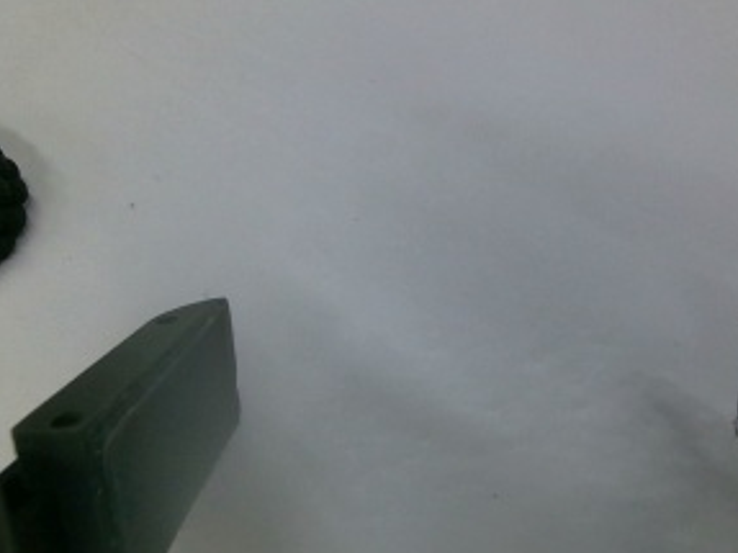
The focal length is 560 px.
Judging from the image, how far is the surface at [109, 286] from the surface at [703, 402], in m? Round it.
0.13m
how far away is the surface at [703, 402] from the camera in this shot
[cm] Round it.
11cm
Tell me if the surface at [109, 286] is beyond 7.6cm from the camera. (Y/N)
Y
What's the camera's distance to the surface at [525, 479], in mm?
104mm
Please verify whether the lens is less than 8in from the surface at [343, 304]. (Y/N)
Y
